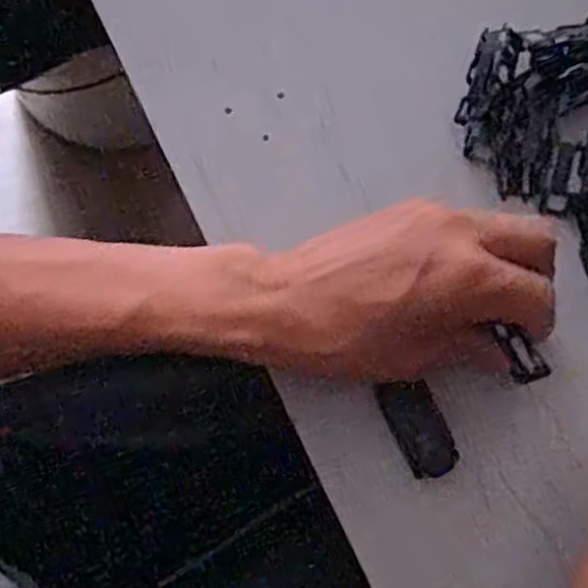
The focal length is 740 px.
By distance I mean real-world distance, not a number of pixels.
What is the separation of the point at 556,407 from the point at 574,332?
1.39 inches

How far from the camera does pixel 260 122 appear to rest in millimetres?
568

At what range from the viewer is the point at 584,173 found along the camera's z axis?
35.5cm

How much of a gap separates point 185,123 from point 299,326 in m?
0.33

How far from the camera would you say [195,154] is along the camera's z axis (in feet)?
1.90

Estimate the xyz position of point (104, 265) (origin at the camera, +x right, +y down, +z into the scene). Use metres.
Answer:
(-0.078, -0.012, 0.307)

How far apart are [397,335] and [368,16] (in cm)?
31.8

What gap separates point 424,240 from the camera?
0.885 ft

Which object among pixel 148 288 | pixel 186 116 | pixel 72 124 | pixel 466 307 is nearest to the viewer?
pixel 466 307

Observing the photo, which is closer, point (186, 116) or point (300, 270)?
point (300, 270)

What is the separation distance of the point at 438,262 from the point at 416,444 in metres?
0.10

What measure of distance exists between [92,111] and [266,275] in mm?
668

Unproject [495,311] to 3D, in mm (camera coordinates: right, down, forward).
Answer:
(77, 7, 280)

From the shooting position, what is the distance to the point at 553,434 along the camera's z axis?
0.33 metres

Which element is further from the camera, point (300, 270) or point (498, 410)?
point (498, 410)

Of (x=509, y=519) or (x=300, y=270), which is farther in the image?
(x=509, y=519)

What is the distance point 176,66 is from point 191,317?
0.32 m

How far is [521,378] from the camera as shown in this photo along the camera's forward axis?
32.5cm

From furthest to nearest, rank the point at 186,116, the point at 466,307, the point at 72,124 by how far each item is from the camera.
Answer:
the point at 72,124
the point at 186,116
the point at 466,307

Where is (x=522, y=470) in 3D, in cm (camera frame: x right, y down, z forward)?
(10.0, 7.8, 32.5)

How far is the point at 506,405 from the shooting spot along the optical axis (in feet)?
1.09

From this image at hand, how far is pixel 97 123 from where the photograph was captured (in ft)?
2.95

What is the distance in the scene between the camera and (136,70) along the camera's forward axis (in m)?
0.55
